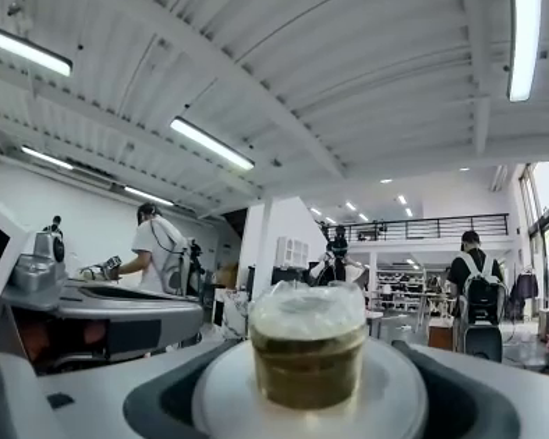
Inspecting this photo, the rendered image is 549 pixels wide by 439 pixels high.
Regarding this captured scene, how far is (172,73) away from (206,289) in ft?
11.732

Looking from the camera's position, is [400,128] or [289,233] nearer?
[400,128]

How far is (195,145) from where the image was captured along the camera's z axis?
3.084 meters

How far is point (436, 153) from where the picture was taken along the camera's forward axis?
2053 mm

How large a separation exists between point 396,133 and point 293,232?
3.472m

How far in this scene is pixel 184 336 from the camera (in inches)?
5.12

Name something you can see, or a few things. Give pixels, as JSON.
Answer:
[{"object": "small container", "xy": [308, 429]}]

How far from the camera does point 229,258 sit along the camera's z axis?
6.117m

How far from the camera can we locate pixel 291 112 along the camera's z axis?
2.178 m

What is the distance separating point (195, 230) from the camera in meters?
5.827

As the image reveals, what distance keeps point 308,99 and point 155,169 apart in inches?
130.15

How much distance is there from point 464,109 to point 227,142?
2839mm

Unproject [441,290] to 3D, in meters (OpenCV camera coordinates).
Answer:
(2.854, 1.212, 2.813)

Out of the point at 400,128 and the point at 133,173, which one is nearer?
the point at 400,128

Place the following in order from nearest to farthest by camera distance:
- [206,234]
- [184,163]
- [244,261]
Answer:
[184,163]
[244,261]
[206,234]

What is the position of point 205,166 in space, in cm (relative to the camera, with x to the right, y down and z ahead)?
(-114.7, -87.4, 349.7)

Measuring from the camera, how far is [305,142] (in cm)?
242.1

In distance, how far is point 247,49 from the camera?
1541 millimetres
